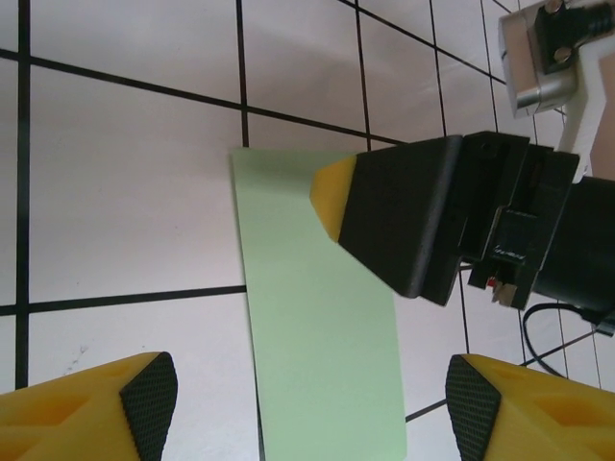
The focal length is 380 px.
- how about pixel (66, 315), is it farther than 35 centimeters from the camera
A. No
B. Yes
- A. No
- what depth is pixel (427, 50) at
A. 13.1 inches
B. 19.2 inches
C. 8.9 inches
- A. 13.1 inches
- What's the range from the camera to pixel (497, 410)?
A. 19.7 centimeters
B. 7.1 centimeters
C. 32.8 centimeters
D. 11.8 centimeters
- B. 7.1 centimeters
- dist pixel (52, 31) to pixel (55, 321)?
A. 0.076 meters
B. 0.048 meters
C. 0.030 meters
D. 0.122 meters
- D. 0.122 meters
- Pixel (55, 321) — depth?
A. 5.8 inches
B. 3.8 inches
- A. 5.8 inches
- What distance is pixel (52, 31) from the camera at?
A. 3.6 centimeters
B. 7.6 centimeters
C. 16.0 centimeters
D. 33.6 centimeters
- C. 16.0 centimeters
